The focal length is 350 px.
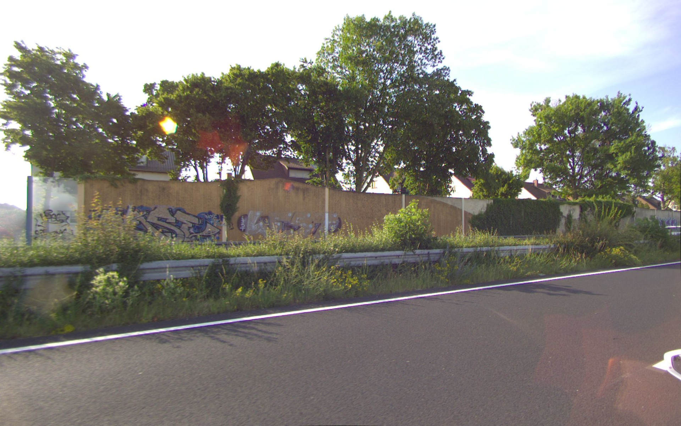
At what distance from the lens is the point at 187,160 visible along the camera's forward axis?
21508 millimetres

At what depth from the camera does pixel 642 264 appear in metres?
11.4

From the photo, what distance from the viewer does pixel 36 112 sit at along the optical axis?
15418mm

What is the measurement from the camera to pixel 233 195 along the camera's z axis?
1842 centimetres

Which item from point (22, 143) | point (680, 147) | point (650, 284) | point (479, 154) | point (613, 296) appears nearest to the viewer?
point (613, 296)

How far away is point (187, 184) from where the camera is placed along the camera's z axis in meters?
17.3

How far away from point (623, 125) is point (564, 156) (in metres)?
7.27

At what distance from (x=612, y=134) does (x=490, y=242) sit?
149 ft

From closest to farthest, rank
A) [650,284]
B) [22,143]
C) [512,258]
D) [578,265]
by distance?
[650,284], [512,258], [578,265], [22,143]

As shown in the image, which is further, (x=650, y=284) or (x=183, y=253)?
(x=650, y=284)

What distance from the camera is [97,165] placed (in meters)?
17.5

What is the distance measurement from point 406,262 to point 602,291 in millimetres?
4013

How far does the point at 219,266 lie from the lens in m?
6.33

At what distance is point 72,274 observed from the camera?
527 cm

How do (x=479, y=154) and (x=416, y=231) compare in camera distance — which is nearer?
(x=416, y=231)

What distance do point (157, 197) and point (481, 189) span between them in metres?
30.2

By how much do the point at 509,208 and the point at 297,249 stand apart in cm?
2796

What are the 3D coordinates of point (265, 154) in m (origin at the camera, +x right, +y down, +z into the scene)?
(-5.69, -4.30, 25.47)

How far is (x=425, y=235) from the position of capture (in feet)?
29.6

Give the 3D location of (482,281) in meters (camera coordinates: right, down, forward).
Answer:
(3.13, 1.42, 7.82)

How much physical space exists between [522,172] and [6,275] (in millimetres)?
52064

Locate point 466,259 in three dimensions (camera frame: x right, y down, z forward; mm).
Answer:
(3138, 1074, 8875)

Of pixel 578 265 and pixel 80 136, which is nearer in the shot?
pixel 578 265
